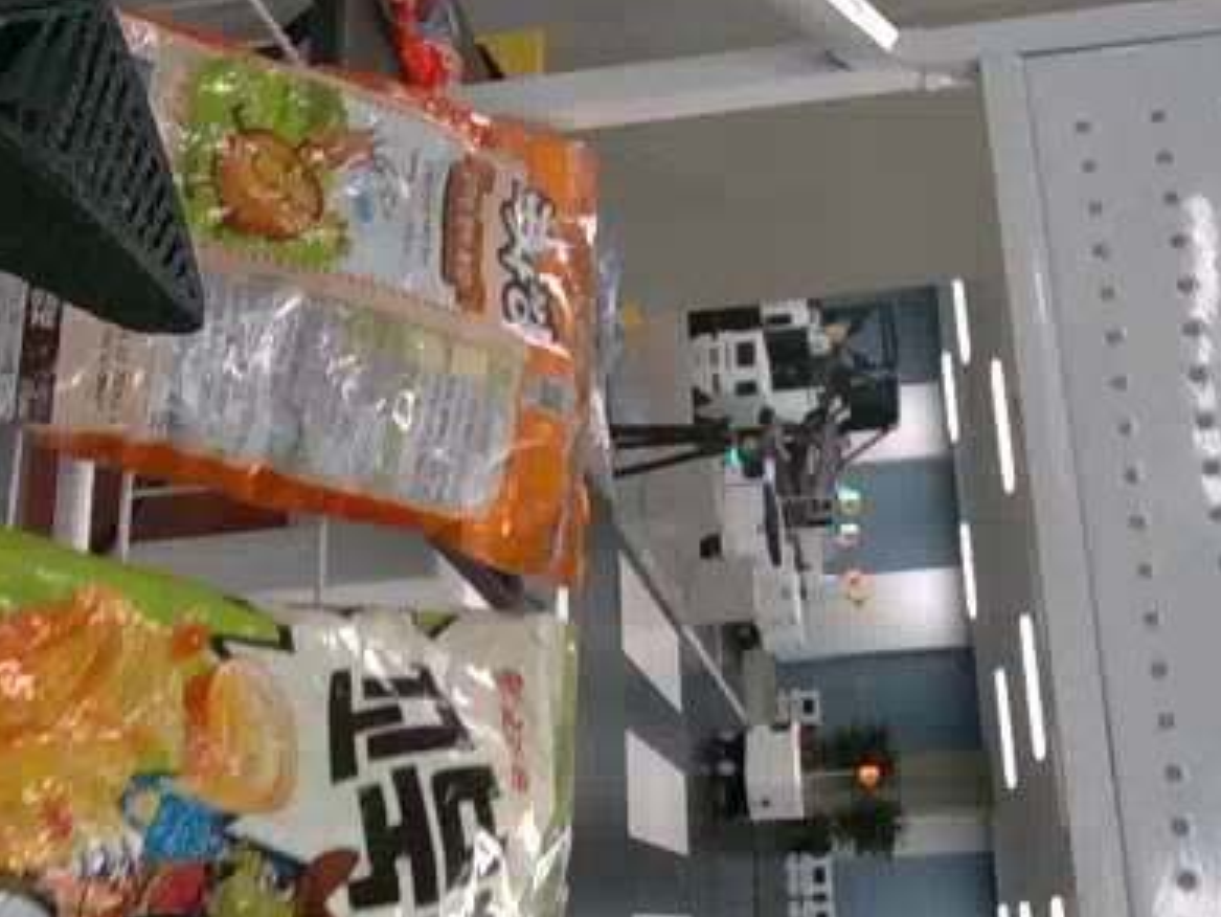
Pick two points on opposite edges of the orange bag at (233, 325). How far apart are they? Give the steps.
Physical span ≈ 13.8 cm
Endpoints: (206, 481), (279, 63)
Span in pixels = √((279 - 206)² + (481 - 63)²) = 424 px
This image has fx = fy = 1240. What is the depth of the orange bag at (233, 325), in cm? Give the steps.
Depth = focal length × physical span / span in pixels = 1240 × 13.8 / 424 = 40.4 cm
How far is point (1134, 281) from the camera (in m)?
0.412
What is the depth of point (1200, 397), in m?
0.401
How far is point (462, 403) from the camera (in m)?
0.417
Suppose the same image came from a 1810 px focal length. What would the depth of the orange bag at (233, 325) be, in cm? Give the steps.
Depth = focal length × physical span / span in pixels = 1810 × 13.8 / 424 = 58.9 cm
